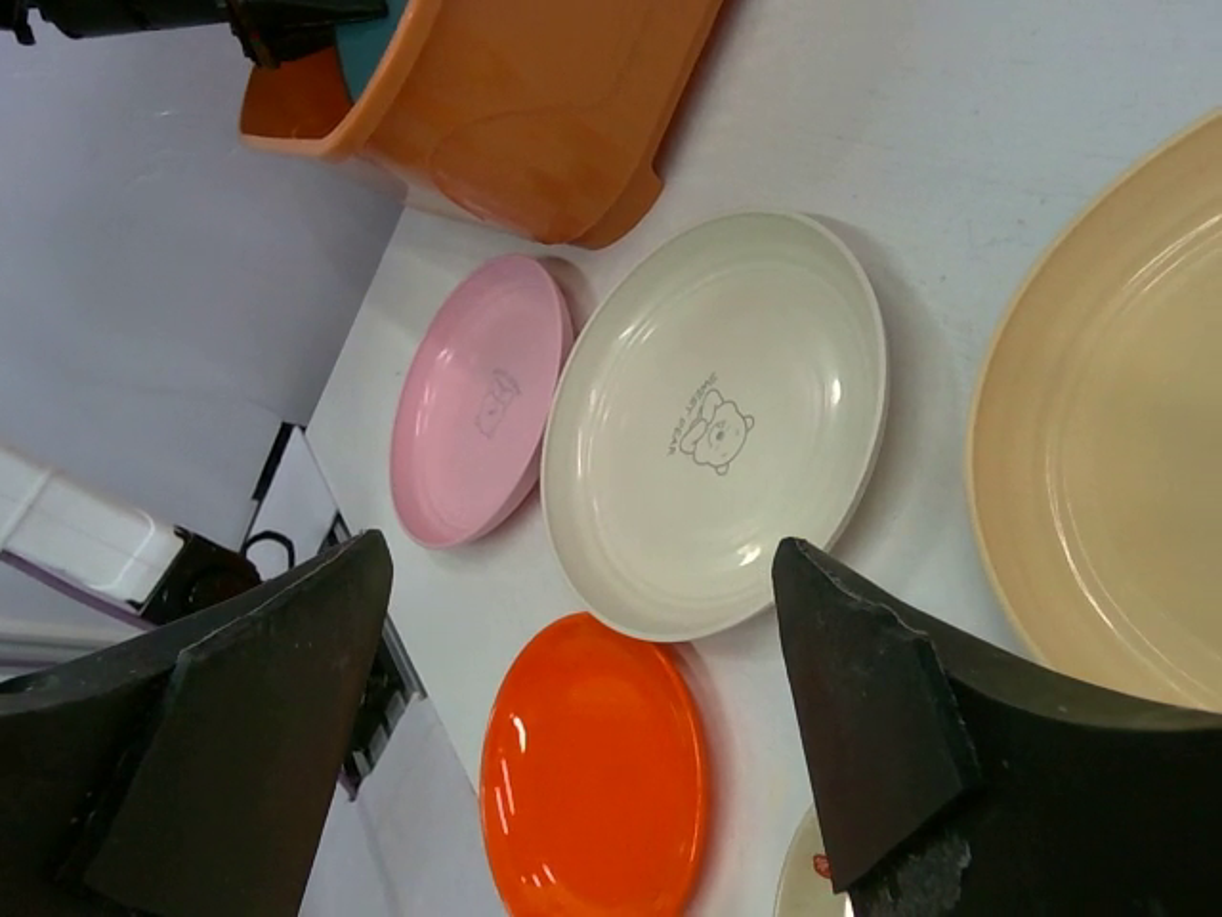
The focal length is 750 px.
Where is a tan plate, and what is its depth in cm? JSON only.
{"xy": [1096, 415], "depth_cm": 22.8}
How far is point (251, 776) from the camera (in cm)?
9.4
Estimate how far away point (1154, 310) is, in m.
0.223
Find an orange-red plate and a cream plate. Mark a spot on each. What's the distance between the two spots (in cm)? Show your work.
Orange-red plate: pixel (592, 774), depth ≈ 34.8 cm
Cream plate: pixel (715, 428), depth ≈ 34.8 cm
Offset in the image plane ≈ 17.1 cm
Depth offset = 34.8 - 34.8 = 0.0 cm
Total distance = √(offset in the image plane² + depth offset²) = √(17.1² + 0.0²) = 17.1 cm
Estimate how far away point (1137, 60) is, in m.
0.251
